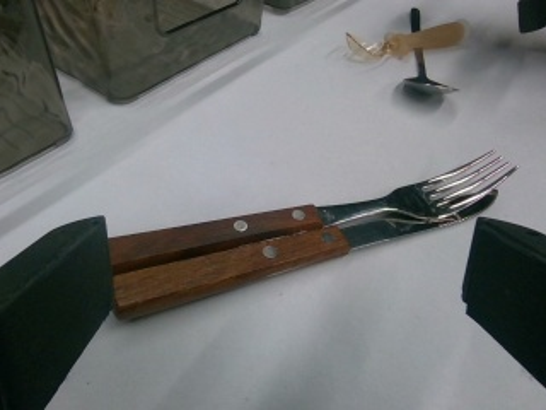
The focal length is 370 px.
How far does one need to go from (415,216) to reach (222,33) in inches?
7.11

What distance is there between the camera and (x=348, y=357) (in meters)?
0.138

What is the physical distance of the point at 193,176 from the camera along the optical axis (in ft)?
0.613

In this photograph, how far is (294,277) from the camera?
157 mm

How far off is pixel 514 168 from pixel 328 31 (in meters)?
0.188

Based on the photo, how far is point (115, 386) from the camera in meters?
0.119

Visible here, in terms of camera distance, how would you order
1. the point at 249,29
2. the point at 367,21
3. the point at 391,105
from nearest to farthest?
1. the point at 391,105
2. the point at 249,29
3. the point at 367,21

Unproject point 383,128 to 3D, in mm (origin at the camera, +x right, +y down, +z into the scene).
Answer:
(69, -48, 237)

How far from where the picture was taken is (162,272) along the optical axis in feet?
0.443

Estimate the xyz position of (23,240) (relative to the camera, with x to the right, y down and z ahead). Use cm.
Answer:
(-10.5, 1.5, 14.9)

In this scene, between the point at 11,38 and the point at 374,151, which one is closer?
the point at 11,38

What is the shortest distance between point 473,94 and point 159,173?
23.8cm

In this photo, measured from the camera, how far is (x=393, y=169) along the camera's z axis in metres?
0.213

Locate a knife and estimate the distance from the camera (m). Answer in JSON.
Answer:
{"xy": [232, 267], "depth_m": 0.143}

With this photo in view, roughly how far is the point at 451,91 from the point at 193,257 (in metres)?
0.205

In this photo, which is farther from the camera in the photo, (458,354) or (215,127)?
(215,127)

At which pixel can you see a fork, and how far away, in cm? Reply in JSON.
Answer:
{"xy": [369, 205], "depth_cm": 18.4}

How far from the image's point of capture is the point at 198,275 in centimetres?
13.7

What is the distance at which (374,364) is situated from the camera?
0.454 ft
